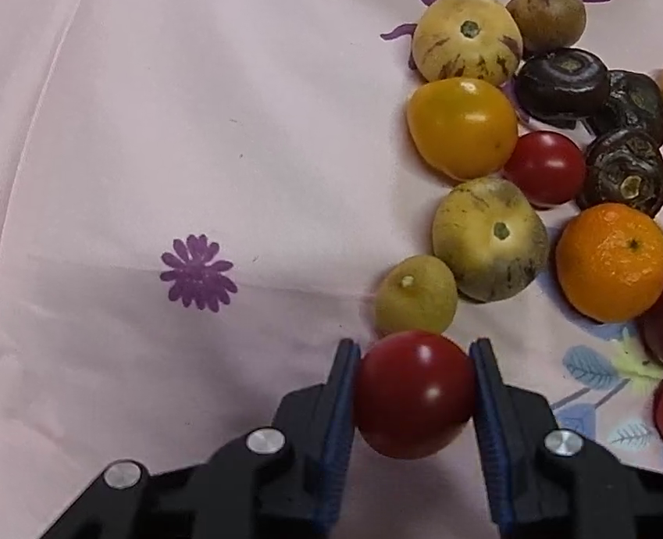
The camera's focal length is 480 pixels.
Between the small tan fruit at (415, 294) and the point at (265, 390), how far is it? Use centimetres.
about 6 cm
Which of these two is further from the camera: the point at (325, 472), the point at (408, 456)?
the point at (408, 456)
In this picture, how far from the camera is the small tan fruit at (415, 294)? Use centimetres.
about 14 cm
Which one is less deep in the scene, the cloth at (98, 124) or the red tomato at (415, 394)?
the red tomato
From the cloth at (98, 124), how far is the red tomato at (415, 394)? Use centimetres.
about 15 cm
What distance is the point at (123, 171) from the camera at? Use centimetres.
about 16 cm
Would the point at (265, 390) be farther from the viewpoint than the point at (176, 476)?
yes
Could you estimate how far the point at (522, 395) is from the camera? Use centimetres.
about 9 cm
